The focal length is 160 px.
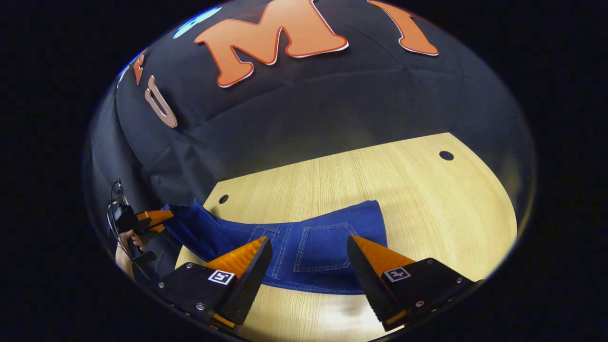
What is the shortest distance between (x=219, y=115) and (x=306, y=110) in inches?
11.55

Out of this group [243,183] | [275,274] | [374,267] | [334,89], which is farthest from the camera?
[243,183]

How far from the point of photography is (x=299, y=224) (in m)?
0.313

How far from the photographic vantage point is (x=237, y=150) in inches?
21.49

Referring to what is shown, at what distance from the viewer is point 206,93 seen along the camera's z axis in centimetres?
34.8

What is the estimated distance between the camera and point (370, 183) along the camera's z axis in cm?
38.7

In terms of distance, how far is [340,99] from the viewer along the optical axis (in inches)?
14.48

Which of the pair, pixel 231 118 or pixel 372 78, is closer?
pixel 372 78

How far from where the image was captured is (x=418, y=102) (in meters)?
0.327

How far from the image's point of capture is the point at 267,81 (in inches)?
13.16

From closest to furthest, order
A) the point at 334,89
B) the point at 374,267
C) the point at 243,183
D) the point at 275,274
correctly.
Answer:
the point at 374,267, the point at 275,274, the point at 334,89, the point at 243,183

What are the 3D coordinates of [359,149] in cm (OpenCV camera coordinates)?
(19.4, -10.1, 51.3)

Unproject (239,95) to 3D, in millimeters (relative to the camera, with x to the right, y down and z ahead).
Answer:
(-195, -268, 368)

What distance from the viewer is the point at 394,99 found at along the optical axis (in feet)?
1.126

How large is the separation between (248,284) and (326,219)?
0.791ft

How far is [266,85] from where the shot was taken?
345 mm

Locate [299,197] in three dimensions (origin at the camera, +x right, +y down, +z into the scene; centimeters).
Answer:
(-1.7, 7.6, 43.7)

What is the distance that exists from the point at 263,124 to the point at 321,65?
273 mm

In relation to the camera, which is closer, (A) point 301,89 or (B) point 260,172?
(A) point 301,89

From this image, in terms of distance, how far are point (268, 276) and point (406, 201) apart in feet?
1.164

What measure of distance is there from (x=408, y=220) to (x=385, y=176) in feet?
0.534

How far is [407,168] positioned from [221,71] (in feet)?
2.078

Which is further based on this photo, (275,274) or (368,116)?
(368,116)
